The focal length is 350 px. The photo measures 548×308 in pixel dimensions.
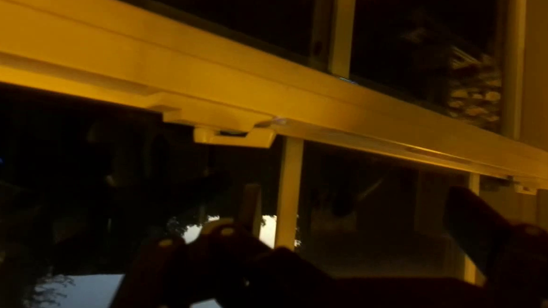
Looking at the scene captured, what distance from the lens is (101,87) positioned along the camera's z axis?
6.50 inches

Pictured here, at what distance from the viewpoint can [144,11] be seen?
0.149 m

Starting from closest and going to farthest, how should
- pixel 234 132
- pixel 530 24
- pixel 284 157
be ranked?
1. pixel 234 132
2. pixel 284 157
3. pixel 530 24

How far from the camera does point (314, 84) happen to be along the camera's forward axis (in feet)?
0.662

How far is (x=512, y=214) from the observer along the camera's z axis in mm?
494

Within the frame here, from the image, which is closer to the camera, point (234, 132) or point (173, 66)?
point (173, 66)

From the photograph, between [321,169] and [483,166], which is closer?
[321,169]

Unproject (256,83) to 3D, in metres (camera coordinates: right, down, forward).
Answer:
(-0.009, -0.037, 0.181)

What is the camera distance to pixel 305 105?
19.9cm

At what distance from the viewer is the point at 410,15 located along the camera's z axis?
29.0 cm

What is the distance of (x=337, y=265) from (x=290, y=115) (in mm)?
157

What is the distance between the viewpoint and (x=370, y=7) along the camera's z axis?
0.258 meters

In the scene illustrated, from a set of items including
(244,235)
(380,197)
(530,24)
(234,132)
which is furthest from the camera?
(530,24)

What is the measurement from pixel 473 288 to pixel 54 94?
0.644 ft

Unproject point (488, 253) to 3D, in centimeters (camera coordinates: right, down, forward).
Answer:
(7.9, 3.7, 12.4)

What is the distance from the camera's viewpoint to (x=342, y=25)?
0.752ft

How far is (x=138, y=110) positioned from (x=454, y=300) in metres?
0.177

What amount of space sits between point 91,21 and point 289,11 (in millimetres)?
126

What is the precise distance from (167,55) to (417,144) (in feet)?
0.624

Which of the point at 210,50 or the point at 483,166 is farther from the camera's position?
the point at 483,166

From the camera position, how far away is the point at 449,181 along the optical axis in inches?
15.06

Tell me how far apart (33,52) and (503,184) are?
519mm

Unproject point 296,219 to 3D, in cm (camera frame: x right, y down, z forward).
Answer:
(1.7, 4.9, 25.5)
